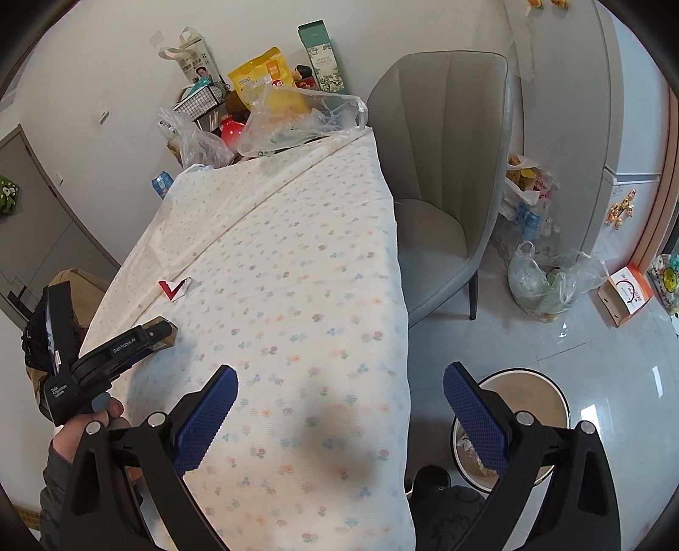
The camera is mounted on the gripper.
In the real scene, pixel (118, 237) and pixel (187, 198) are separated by 135 centimeters, point to point.
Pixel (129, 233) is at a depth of 123 centimeters.
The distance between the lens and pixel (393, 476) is 13 centimeters.
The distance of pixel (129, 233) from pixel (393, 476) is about 183 centimeters.
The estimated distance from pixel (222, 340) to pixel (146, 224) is 147 centimeters.
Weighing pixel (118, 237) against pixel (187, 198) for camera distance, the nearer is pixel (187, 198).
